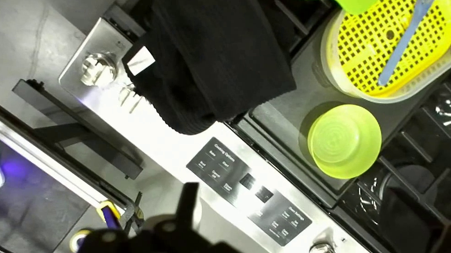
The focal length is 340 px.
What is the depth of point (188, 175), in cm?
59.6
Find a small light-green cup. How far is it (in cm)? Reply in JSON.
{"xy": [344, 142], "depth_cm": 57.8}
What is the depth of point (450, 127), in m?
0.643
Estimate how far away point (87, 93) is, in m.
0.552
